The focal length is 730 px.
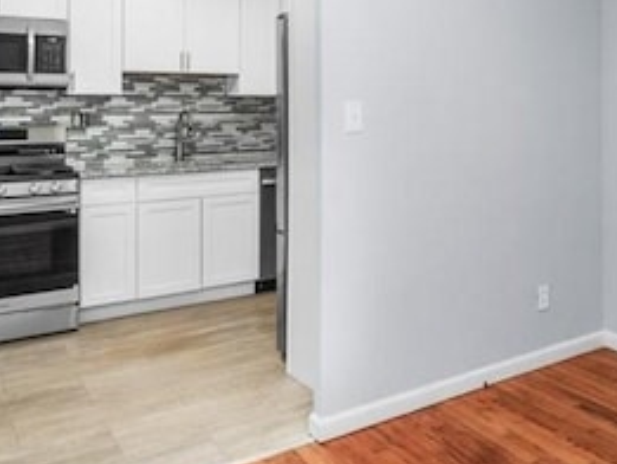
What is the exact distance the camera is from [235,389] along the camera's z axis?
3.77m

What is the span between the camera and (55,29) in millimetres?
4678

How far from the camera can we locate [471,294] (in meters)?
3.44

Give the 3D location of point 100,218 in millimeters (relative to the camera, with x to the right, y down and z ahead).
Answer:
(-1203, -121, 4928)

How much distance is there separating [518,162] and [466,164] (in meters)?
0.33

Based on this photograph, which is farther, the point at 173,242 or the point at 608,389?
the point at 173,242

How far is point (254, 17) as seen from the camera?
5.22m

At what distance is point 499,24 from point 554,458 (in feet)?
6.21

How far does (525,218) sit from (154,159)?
111 inches

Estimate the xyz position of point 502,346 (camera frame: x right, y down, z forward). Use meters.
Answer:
(0.95, 0.55, 3.57)

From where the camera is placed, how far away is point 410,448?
3.03 meters

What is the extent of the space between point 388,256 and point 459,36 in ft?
3.41

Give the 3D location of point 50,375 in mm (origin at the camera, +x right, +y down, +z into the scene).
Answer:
(-1200, 657, 4193)

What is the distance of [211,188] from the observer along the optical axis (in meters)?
5.17

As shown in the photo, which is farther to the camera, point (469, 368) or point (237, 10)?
point (237, 10)

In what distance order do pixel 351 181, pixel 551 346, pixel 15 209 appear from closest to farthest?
pixel 351 181
pixel 551 346
pixel 15 209

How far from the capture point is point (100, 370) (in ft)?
13.8

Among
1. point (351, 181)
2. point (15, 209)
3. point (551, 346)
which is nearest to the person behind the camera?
point (351, 181)

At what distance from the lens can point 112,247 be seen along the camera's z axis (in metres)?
4.98

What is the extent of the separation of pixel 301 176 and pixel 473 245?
865mm

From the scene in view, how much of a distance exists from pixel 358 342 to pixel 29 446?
1321 millimetres

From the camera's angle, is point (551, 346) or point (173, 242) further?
point (173, 242)

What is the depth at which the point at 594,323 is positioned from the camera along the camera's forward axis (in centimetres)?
386
